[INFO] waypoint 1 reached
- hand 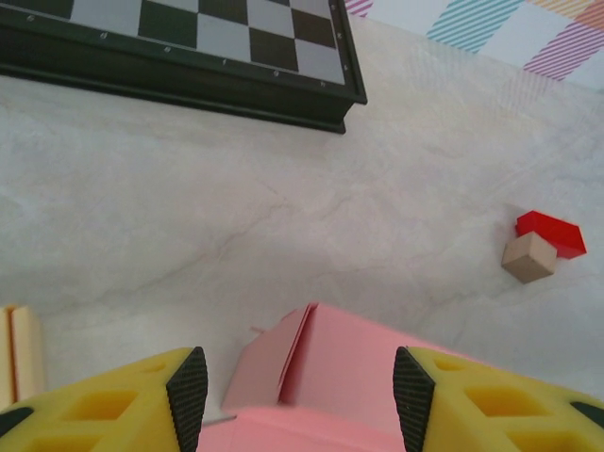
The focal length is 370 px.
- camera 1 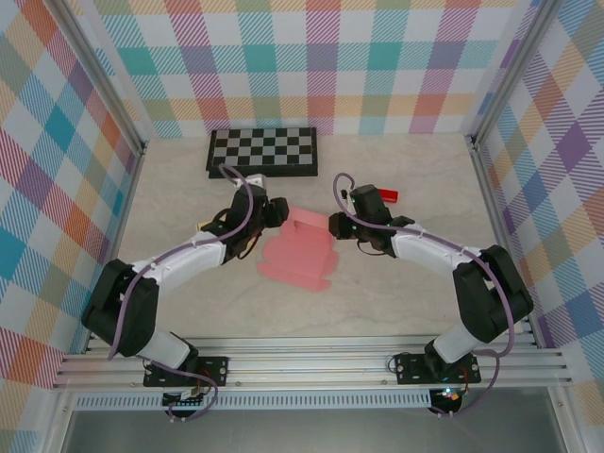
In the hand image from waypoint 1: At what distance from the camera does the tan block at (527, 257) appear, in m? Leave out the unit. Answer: 0.320
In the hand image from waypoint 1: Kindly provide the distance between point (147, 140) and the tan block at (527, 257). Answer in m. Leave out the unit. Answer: 0.326
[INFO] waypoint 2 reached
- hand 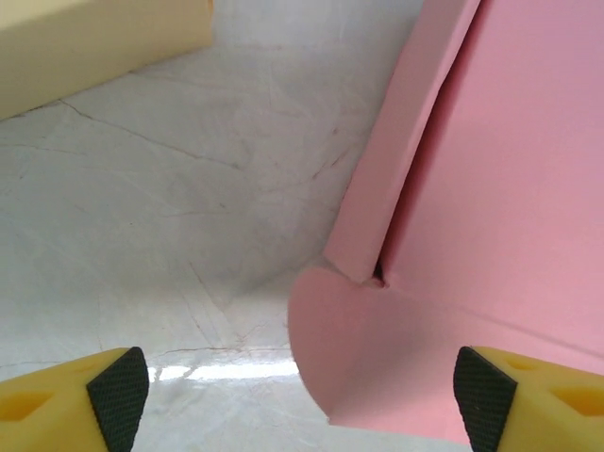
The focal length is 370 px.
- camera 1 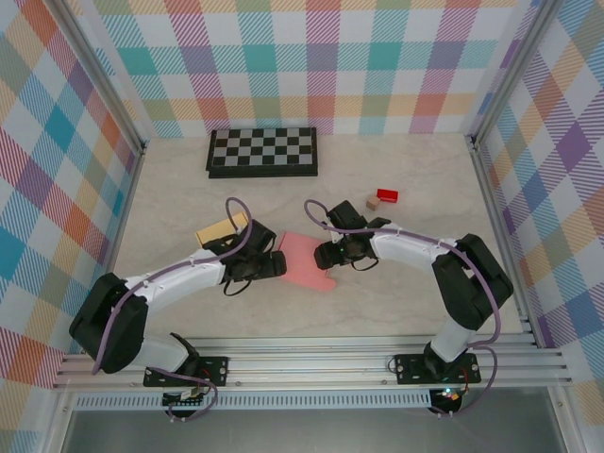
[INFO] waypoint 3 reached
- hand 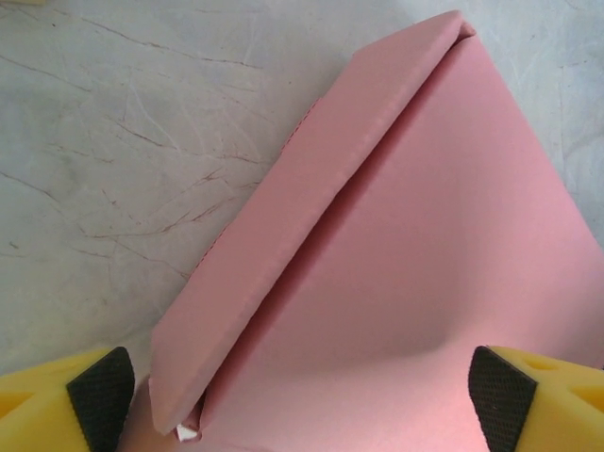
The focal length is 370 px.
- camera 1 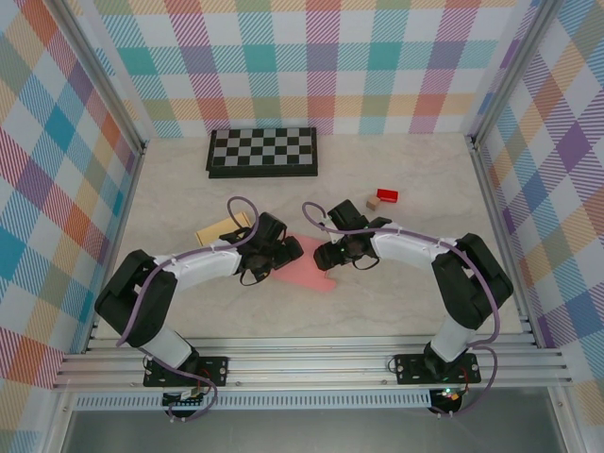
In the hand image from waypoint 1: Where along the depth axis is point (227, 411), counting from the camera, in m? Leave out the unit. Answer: 0.205
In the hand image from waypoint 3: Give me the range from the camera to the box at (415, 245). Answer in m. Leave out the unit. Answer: 0.086
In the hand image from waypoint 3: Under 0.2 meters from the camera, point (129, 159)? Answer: Yes.
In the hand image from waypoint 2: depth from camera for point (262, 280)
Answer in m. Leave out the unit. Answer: 0.138
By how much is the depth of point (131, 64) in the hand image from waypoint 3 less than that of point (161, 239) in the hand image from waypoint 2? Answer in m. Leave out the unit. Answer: 0.038
